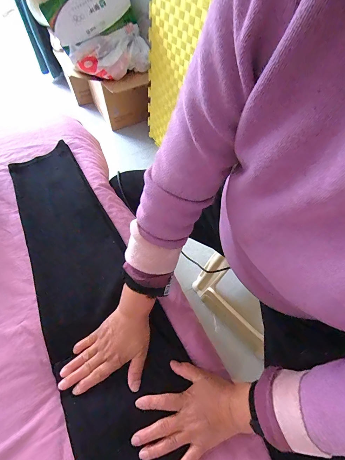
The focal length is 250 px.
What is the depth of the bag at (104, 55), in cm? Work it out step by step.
Edge pixels: (79, 71), (147, 43)
Physical size ≈ 33.9 cm
Size in the image = √((147 − 79)² + (71 − 43)²) = 74 px
Depth = focal length × physical size / size in the image = 250 × 33.9 / 74 = 114.5 cm
